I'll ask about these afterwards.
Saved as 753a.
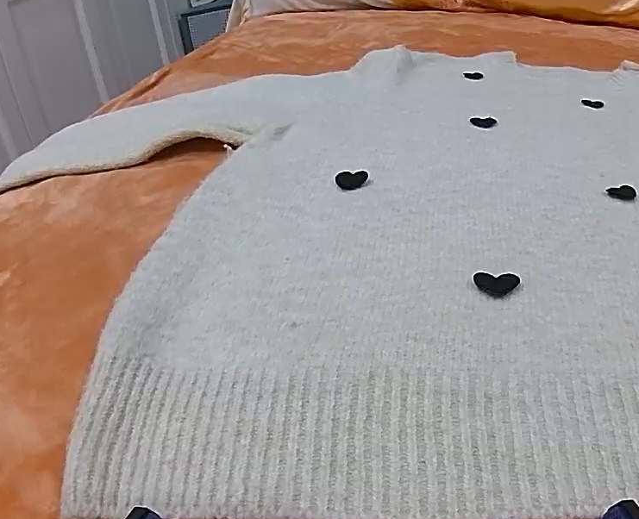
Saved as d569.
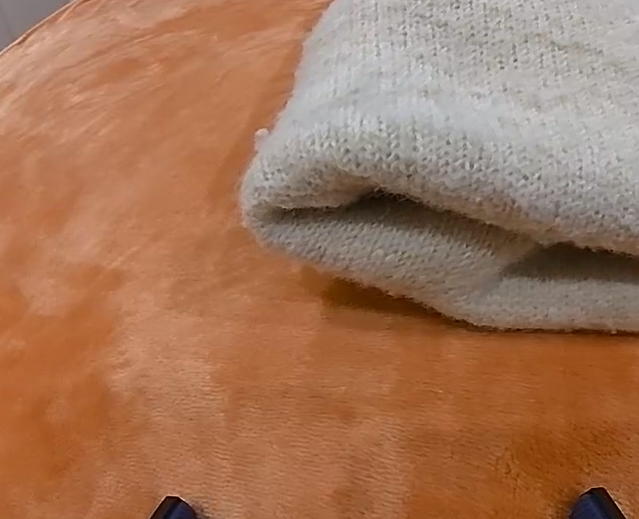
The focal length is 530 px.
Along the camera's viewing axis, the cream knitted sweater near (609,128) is 10.2 cm out.
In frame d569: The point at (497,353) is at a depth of 12.3 cm.
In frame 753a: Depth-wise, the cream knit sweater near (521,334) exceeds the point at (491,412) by 2.8 cm.
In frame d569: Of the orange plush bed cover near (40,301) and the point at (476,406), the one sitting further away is the orange plush bed cover near (40,301).
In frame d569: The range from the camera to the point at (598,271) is 11.7 cm.
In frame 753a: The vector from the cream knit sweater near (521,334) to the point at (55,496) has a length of 18.6 cm.
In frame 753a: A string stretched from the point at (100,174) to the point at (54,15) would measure 112.5 cm.
